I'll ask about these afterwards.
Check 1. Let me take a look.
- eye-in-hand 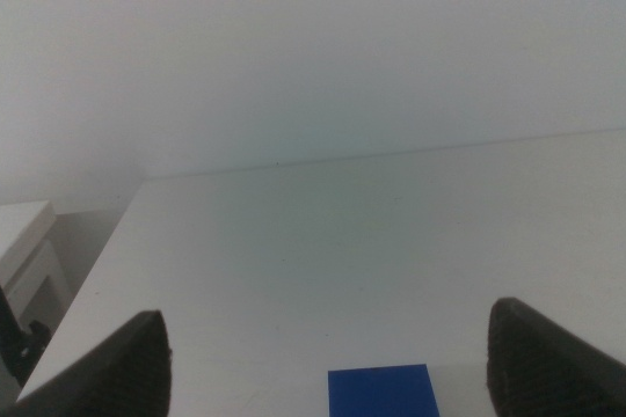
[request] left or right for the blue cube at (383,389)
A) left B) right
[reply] B)
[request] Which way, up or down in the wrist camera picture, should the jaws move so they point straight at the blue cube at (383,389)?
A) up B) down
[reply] B)
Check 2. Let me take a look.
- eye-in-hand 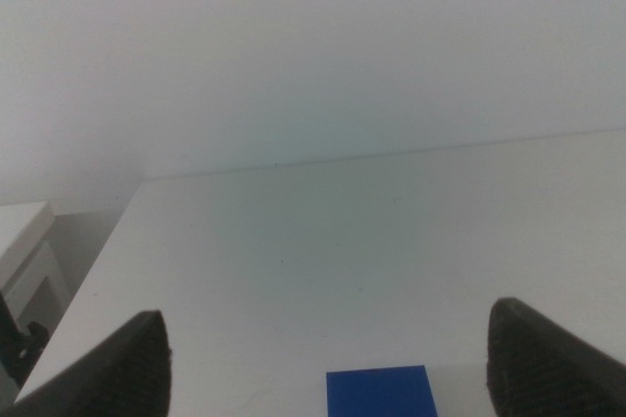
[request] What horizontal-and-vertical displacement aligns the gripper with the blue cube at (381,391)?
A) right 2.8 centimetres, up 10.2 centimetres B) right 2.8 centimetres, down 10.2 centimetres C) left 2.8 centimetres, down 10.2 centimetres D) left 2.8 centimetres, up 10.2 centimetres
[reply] B)
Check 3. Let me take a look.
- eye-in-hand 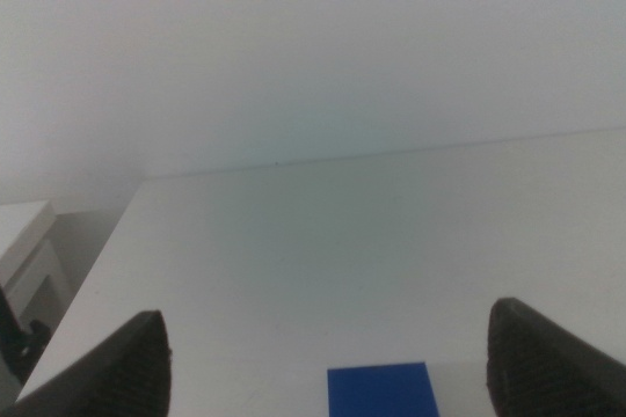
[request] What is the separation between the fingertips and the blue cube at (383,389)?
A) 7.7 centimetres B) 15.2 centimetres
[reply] B)
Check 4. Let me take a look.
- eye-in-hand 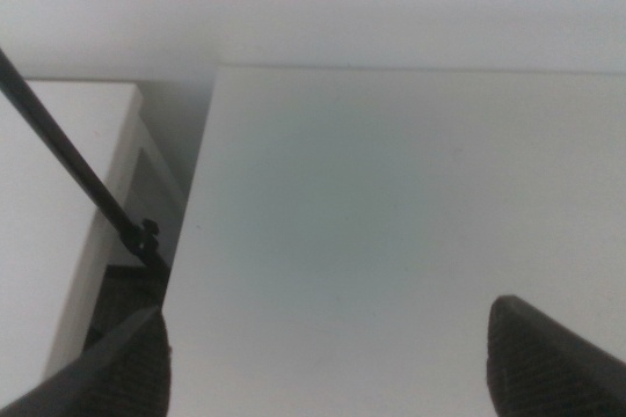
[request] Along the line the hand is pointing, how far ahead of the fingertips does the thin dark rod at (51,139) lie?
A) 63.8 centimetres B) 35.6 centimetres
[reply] B)
